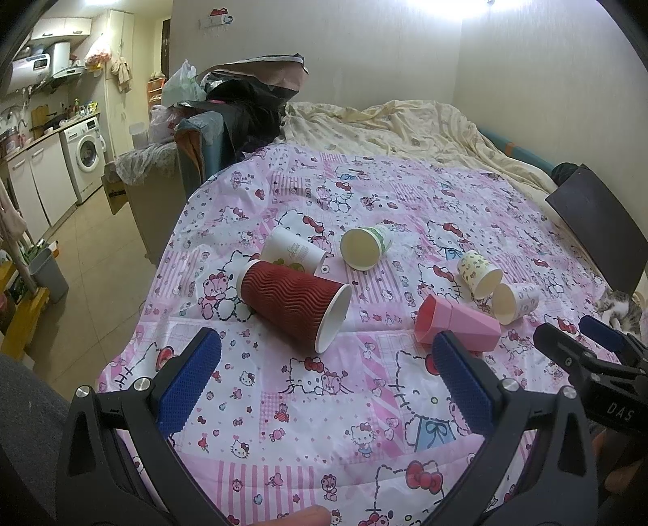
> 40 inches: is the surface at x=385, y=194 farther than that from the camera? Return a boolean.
False
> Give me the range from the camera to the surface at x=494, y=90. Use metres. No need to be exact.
The surface at x=494, y=90 lies at roughly 1.01 metres from the camera.
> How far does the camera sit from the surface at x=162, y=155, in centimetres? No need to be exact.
The surface at x=162, y=155 has a depth from the camera of 61 centimetres.
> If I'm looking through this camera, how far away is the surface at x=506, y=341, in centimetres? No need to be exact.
The distance between the lens and the surface at x=506, y=341 is 31 centimetres.
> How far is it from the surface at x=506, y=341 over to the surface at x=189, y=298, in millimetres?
The vector from the surface at x=506, y=341 to the surface at x=189, y=298 has a length of 490 millimetres.
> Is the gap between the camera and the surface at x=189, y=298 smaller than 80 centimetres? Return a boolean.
True
